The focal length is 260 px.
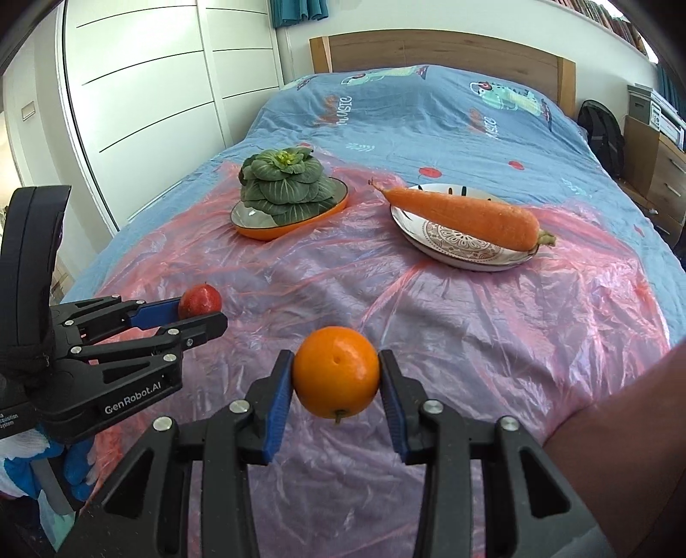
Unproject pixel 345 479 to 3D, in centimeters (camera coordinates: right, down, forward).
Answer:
(0.6, 11.4, 12.8)

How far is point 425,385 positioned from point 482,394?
41mm

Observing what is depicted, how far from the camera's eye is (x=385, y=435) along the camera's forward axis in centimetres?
14.5

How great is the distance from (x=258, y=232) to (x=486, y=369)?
10.92 inches

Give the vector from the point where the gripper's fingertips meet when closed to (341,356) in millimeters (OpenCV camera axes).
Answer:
(2, -10, -28)

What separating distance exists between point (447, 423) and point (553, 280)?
0.221 m

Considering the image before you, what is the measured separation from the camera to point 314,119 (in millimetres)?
838

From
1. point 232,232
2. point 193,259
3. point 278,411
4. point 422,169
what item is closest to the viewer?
point 278,411

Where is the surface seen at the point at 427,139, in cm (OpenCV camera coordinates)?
(24.5, -39.3, 58.8)

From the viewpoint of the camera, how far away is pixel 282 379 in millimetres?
97

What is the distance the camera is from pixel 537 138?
0.621m

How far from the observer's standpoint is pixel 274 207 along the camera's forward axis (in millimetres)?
315

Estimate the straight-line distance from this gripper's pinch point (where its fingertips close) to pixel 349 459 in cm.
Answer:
6.9

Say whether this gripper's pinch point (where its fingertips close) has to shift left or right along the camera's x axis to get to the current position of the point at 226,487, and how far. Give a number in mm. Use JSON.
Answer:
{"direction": "left", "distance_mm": 27}

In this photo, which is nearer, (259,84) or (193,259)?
(193,259)

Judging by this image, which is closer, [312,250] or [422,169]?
[312,250]

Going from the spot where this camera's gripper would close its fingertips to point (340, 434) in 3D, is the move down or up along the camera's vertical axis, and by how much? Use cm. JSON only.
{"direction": "down", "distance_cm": 5.6}

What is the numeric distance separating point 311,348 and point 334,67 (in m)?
1.708

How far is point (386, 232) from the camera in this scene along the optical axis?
0.291 metres

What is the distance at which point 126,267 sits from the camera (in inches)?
11.87

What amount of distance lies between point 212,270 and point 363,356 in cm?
23.8

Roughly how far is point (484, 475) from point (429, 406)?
1.32 inches

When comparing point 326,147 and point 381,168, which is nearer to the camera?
point 381,168

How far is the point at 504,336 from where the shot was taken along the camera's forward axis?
0.167 m

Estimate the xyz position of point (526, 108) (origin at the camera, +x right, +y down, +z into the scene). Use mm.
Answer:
(747, -699, 636)

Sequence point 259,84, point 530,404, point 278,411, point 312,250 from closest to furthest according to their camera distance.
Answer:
point 278,411
point 530,404
point 312,250
point 259,84

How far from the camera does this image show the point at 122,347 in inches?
3.90
